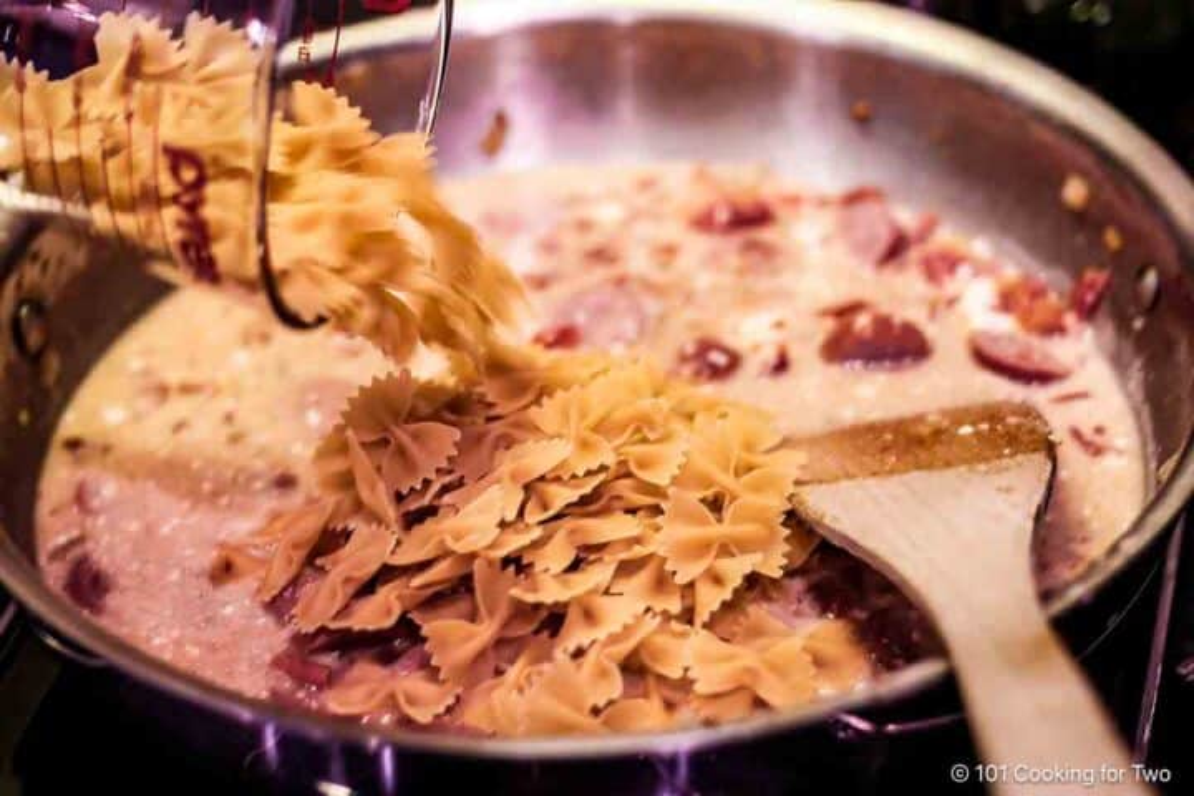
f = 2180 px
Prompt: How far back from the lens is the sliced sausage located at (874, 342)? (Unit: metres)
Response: Approx. 0.663 metres

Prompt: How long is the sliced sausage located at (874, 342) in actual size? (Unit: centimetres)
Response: Approx. 3.3 centimetres

